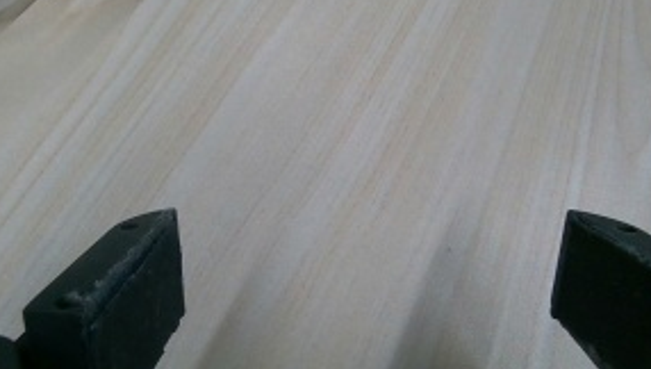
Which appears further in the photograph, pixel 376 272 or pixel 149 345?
pixel 376 272

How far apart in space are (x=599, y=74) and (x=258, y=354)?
0.143 m

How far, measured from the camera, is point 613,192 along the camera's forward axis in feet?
0.480

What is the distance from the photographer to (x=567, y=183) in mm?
147

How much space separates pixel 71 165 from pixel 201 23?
62 millimetres

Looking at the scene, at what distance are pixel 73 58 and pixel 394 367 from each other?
13.1cm

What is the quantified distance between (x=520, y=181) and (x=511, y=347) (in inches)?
1.93

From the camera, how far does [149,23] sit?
0.533 feet

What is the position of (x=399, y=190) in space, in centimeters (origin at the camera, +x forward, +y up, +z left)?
(14.1, -0.2, -2.1)

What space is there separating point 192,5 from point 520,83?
11.1cm

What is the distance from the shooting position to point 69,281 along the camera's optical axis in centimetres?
6.5

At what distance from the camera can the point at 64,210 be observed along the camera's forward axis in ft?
0.430

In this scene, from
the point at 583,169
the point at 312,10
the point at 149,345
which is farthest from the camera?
the point at 312,10

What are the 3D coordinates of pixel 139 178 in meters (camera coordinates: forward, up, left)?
(0.137, 0.001, 0.051)

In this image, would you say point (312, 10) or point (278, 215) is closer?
point (278, 215)

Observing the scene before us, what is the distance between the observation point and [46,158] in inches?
5.41

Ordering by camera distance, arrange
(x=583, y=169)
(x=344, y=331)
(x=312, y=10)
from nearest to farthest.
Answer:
(x=344, y=331) → (x=583, y=169) → (x=312, y=10)

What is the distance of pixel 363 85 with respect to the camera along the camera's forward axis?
0.517ft

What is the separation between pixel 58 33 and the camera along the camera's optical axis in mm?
158

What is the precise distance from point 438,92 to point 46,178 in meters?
0.118

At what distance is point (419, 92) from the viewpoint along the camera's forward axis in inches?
6.22

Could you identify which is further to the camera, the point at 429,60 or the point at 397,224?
the point at 429,60

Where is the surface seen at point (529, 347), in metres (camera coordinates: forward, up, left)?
(0.123, -0.041, -0.052)
